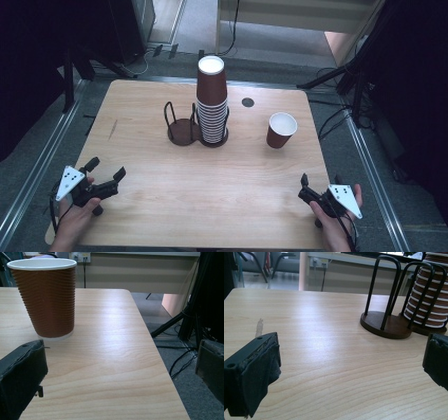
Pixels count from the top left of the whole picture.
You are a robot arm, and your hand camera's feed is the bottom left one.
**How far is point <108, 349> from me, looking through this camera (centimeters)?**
approximately 23cm

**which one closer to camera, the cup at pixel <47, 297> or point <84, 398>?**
point <84, 398>

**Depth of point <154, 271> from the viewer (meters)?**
approximately 1.47m

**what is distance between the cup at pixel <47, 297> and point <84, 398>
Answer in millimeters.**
approximately 132mm

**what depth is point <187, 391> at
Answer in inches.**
approximately 38in

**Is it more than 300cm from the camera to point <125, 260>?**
nope

